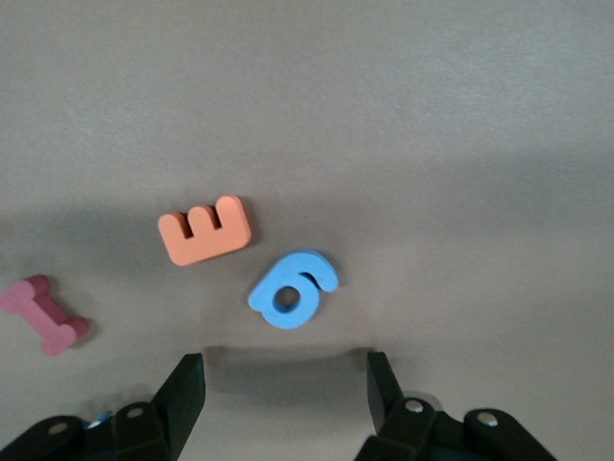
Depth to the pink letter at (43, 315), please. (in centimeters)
Somewhere near 14.7 centimeters.
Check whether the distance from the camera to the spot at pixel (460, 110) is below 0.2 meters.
yes
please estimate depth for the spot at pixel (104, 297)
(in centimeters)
The depth is 15.3 centimeters.
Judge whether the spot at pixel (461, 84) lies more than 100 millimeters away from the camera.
yes
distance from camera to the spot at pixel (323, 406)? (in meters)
Somewhere near 0.160 meters.
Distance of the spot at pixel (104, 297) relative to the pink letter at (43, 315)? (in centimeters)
Close to 2.3 centimeters.
